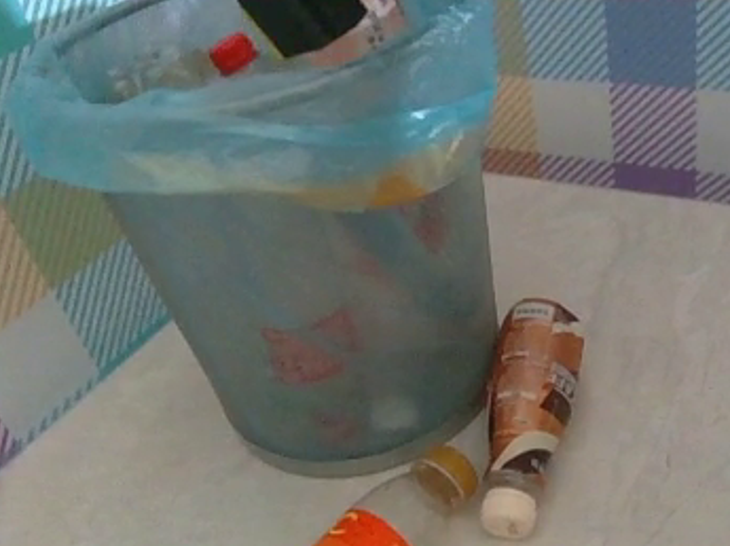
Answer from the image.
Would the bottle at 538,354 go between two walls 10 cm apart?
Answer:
Yes.
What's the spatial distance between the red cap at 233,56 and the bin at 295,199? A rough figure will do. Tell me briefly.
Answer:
~22 cm
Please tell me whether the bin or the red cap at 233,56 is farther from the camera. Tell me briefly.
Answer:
The more distant is the red cap.
